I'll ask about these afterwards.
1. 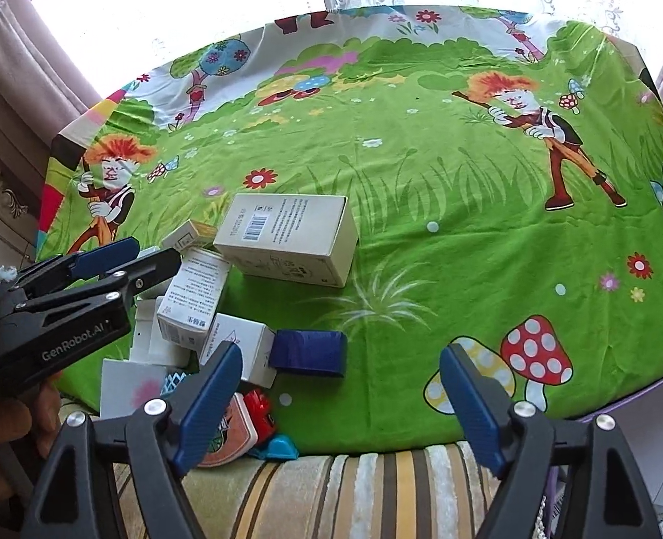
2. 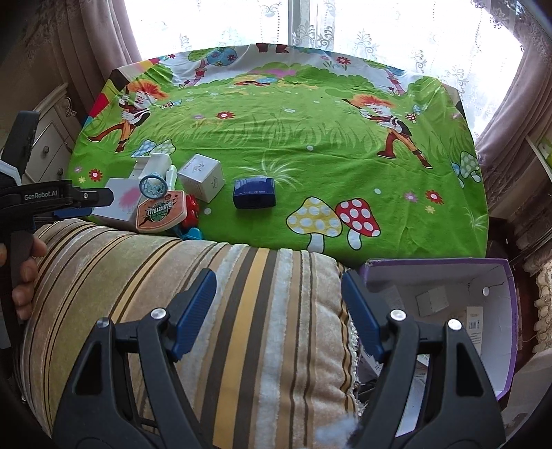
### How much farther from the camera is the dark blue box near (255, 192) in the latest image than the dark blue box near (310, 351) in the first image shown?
3.8 cm.

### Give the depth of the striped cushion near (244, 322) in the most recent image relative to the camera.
11.9 cm.

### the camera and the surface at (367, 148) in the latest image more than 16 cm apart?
Yes.

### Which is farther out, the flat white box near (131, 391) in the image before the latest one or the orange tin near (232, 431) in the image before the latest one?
The flat white box.

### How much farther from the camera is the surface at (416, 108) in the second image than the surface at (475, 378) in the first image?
29.7 cm.

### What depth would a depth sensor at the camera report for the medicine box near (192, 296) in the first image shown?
20.5 cm.

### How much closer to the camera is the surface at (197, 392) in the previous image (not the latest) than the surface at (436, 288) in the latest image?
17.9 cm.

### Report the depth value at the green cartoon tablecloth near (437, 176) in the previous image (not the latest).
26.9 cm.

